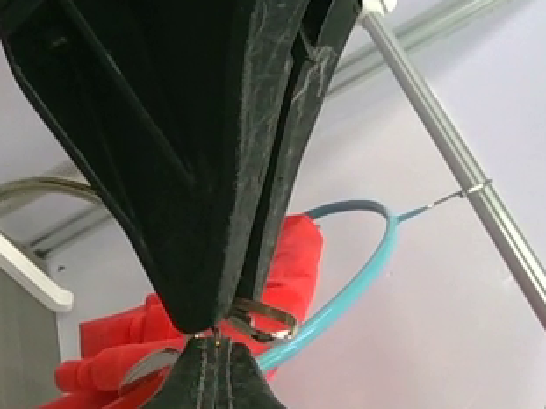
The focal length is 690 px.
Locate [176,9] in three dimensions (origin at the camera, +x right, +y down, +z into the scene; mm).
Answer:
(-18, -37, 134)

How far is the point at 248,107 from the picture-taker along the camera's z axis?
12.9 cm

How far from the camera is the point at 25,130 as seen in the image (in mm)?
882

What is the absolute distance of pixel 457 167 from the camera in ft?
1.810

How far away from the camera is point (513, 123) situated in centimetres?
84.6

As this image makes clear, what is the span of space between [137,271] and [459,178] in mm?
526

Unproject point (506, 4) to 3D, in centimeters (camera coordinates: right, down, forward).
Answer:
(30.3, -25.9, 94.8)

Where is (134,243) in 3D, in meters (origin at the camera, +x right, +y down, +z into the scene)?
(-0.032, 0.009, 0.157)

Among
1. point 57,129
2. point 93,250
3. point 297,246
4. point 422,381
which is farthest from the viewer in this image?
point 93,250

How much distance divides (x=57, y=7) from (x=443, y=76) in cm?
84.1

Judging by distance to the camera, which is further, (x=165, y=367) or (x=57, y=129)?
(x=165, y=367)

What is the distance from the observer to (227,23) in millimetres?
128

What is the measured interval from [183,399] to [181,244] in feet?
0.172

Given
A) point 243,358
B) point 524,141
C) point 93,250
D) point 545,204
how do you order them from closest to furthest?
point 243,358 < point 545,204 < point 524,141 < point 93,250

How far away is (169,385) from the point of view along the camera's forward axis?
11.1 centimetres

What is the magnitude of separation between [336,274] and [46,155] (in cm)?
41.9

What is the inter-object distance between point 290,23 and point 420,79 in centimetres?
52.3

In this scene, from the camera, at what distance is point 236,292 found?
0.158 m

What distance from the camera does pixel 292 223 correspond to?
66.9cm

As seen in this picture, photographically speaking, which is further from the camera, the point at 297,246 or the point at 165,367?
the point at 297,246

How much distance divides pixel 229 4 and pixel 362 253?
717mm

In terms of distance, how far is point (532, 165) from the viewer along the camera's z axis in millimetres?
807

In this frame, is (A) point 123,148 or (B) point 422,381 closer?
(A) point 123,148
